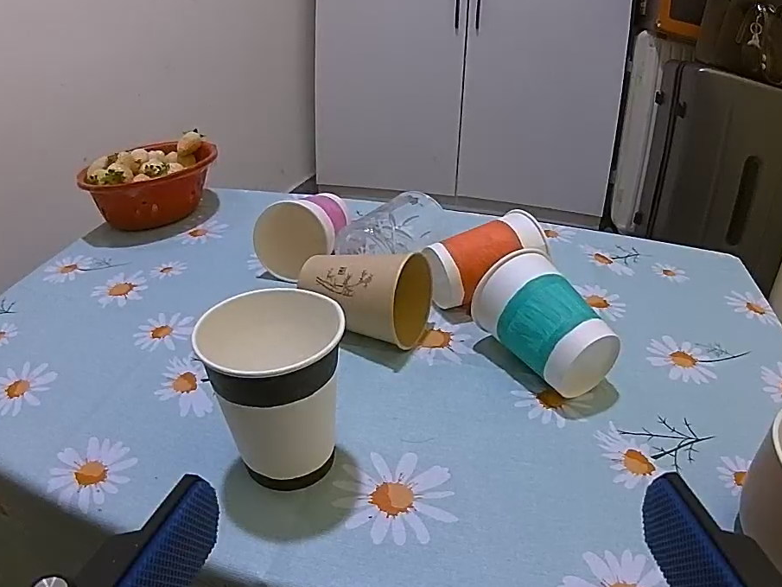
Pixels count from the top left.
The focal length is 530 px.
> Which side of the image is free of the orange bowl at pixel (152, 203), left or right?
right
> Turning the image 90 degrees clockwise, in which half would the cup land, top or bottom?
top
